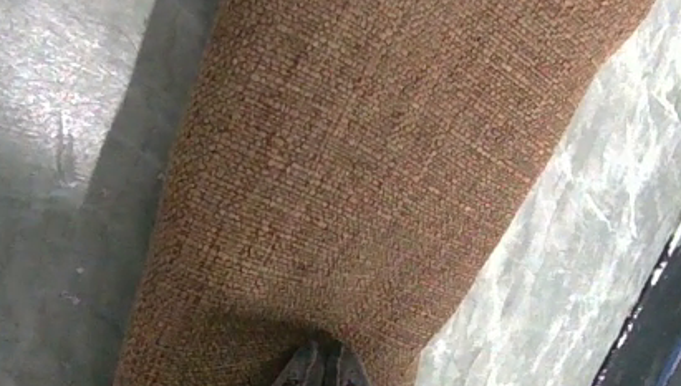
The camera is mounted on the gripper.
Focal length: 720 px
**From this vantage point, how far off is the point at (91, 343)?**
Estimated at 126 millimetres.

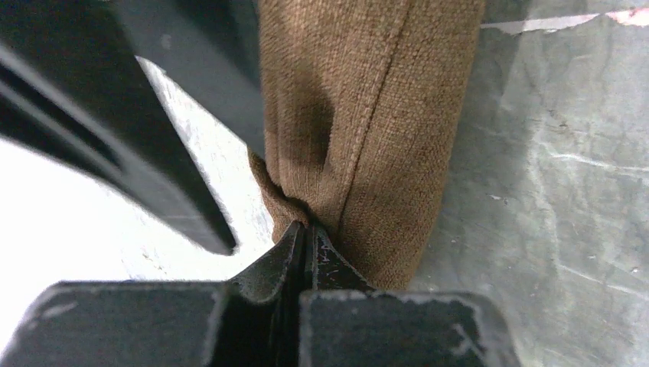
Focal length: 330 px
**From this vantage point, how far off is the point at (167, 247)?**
Estimated at 330 millimetres.

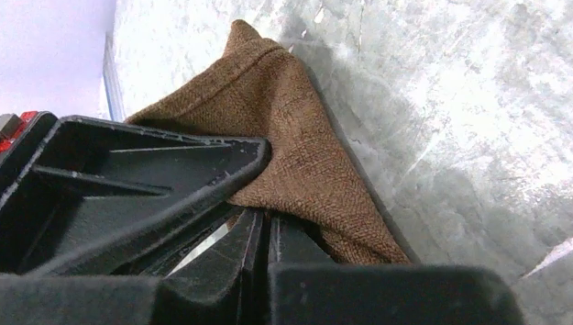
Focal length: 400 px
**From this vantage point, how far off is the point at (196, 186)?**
Estimated at 131 millimetres.

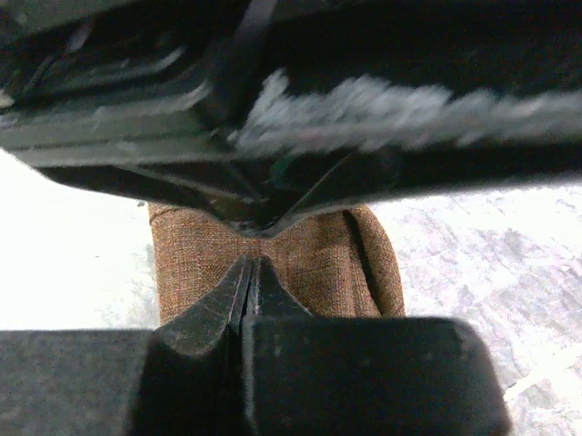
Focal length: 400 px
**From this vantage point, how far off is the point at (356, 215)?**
Estimated at 165 millimetres.

